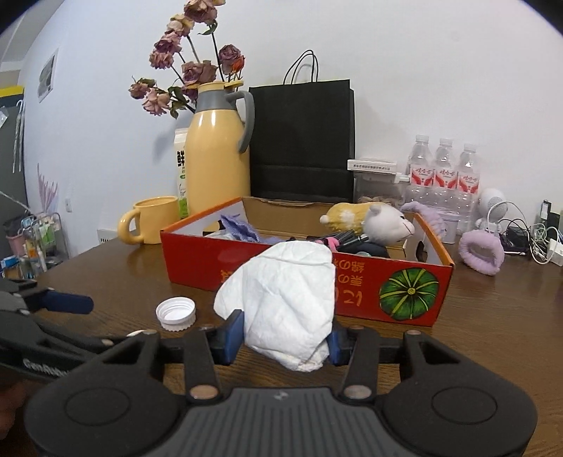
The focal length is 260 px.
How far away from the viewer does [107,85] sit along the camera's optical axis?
0.81m

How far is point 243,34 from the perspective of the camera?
22.51 inches

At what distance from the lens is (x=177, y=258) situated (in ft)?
1.00

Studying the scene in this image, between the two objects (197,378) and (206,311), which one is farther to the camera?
(206,311)

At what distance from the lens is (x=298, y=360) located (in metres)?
0.12

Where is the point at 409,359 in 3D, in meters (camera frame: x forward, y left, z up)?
(0.071, -0.040, -0.034)

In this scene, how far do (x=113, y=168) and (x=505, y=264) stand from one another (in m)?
1.39

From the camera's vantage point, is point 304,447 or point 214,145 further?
point 214,145

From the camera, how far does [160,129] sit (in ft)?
2.61

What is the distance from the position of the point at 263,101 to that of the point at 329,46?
0.816 feet

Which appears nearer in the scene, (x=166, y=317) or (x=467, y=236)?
(x=166, y=317)

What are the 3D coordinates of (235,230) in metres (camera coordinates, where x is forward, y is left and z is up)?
(0.342, 0.061, 0.030)

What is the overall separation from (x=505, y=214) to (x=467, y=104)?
292 mm

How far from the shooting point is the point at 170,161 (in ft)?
2.71

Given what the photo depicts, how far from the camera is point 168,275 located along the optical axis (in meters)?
0.32

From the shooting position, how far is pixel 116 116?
0.85 m

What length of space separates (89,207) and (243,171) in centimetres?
113.7

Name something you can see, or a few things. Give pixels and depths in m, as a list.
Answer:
- crumpled white tissue (285, 302): 0.128 m
- red box (352, 295): 0.248 m
